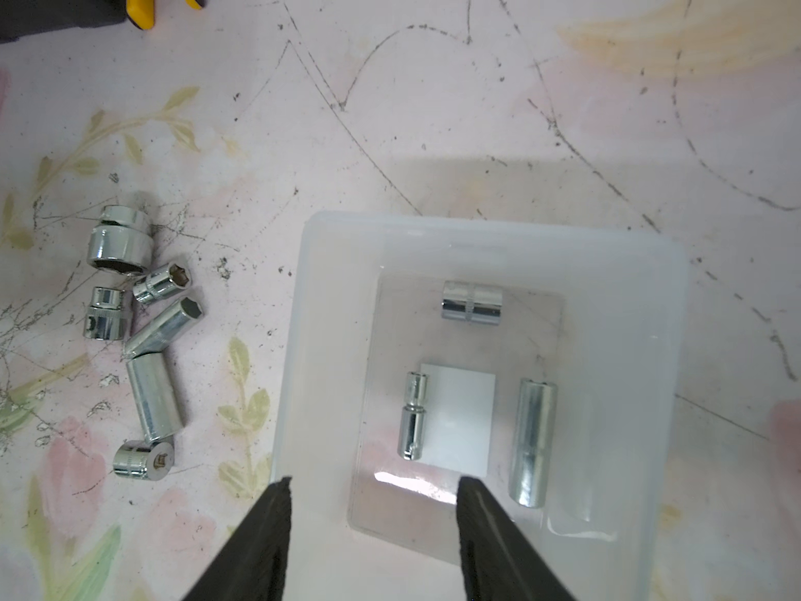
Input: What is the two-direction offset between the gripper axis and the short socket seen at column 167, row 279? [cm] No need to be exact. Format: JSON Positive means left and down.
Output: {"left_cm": 12, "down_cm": -1}
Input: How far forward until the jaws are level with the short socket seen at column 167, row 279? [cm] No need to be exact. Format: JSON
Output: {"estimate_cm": 12}
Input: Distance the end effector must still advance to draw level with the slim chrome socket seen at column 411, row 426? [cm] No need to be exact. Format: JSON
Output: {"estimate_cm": 7}
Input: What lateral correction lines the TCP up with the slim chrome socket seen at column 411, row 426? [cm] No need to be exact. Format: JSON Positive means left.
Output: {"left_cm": -2}
